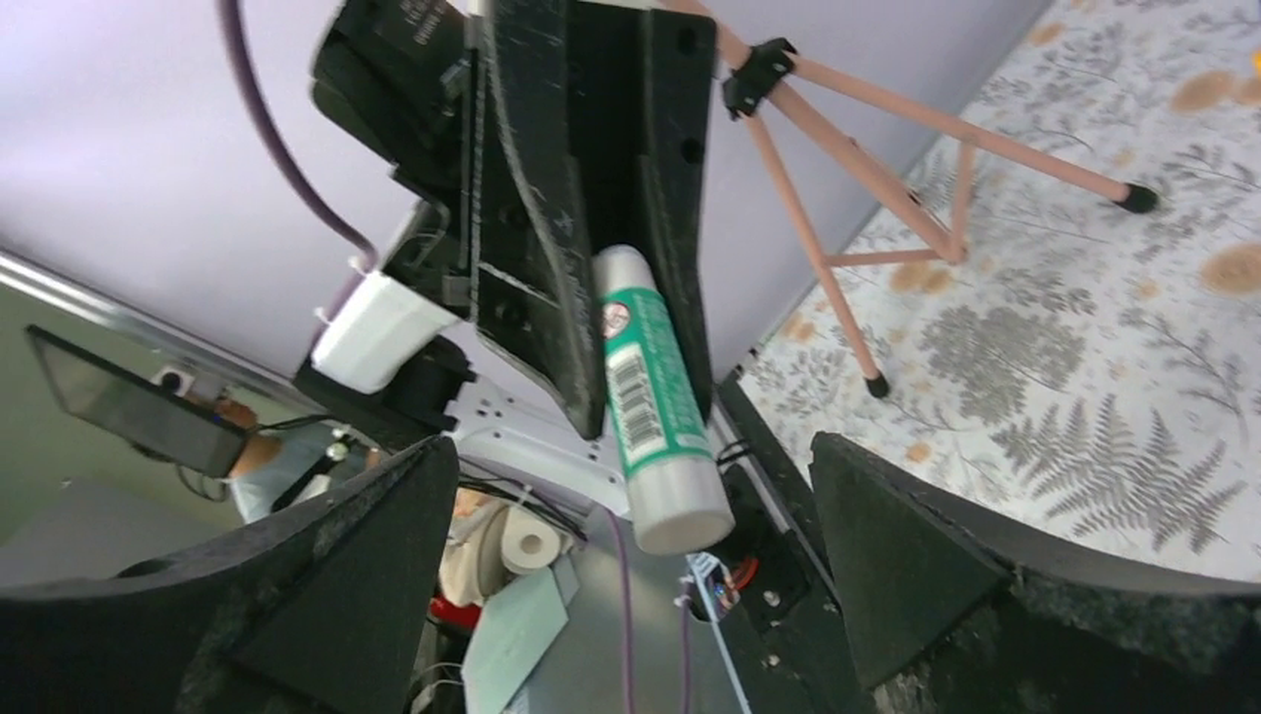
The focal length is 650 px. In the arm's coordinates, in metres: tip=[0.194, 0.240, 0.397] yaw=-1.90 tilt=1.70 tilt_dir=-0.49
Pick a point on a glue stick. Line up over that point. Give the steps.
Glue stick: at (656, 418)
Spot straight below the gripper: below the image
Gap right in the image ≈ 0.016 m
Gap up in the image ≈ -0.008 m (as if seen from straight overhead; perspective puts the point's pixel above the landing spot)
Image right, in the arm's axes = (cos(yaw), sin(yaw)) = (cos(-1.90), sin(-1.90)) = (-0.323, -0.946)
Image up, in the arm's axes = (-sin(yaw), cos(yaw)) = (0.946, -0.323)
Move = gap right × image right + gap up × image up = 0.016 × (-0.323, -0.946) + (-0.008) × (0.946, -0.323) = (-0.013, -0.013) m
Goal = tip + move = (0.194, 0.240) + (-0.013, -0.013) = (0.181, 0.227) m
Length of the move = √((-0.013)² + (-0.013)²) = 0.018 m
Already lined up (within 0.02 m)? 0.018 < 0.02, so yes
